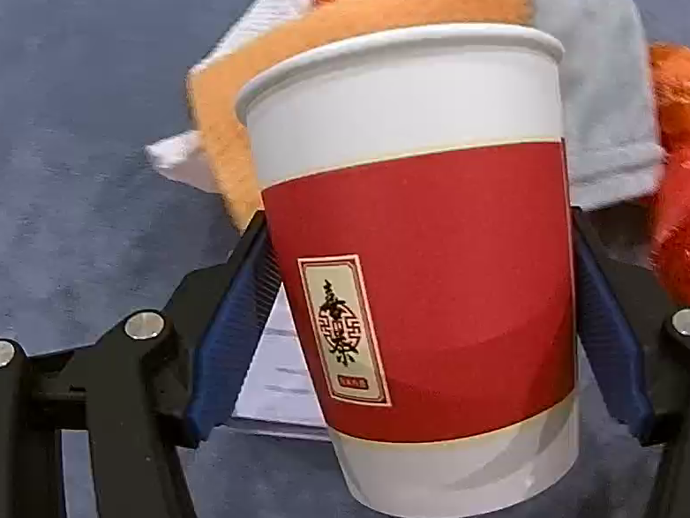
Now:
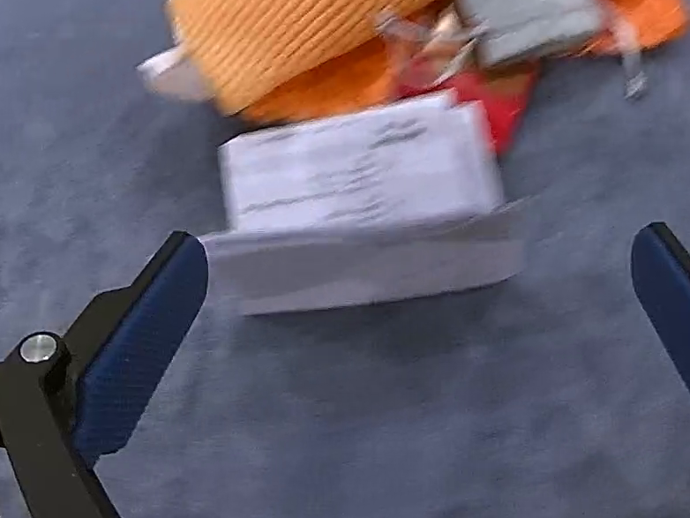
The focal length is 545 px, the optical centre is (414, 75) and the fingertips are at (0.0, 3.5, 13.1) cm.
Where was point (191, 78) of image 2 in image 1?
[203, 170]
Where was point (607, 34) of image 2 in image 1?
[666, 188]
